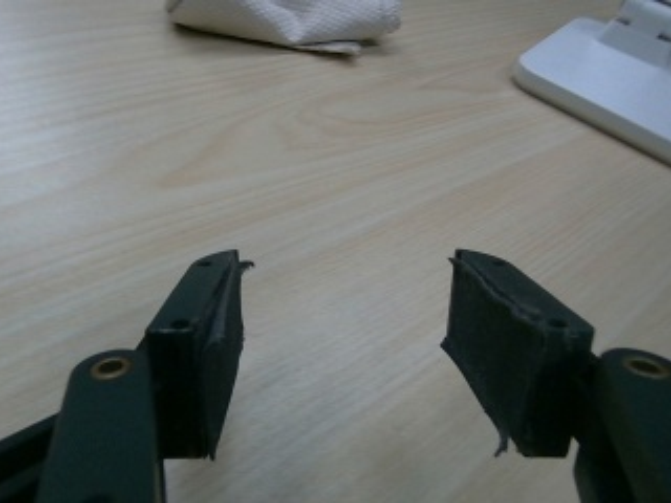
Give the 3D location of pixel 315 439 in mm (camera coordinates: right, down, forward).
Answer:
(-5, 48, 115)

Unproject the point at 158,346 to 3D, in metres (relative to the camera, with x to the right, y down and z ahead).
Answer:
(-0.027, 0.015, 0.068)

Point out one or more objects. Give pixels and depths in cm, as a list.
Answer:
- crumpled white tissue (284,22): 24.5 cm

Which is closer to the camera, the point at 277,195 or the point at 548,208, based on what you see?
the point at 277,195

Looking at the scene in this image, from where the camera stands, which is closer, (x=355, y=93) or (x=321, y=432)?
(x=321, y=432)

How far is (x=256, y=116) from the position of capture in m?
0.204

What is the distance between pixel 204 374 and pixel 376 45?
259 millimetres

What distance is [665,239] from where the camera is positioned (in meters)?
0.205

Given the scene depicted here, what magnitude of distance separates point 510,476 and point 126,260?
125 mm

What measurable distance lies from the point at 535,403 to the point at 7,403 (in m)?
0.115

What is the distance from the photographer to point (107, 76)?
0.201 meters

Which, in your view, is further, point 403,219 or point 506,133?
point 506,133

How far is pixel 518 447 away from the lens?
76mm

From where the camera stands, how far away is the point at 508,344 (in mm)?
79

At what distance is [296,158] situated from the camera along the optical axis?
0.189 m

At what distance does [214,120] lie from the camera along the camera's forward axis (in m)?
0.195

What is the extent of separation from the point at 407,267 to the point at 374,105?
104 mm

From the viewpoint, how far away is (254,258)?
5.89 inches
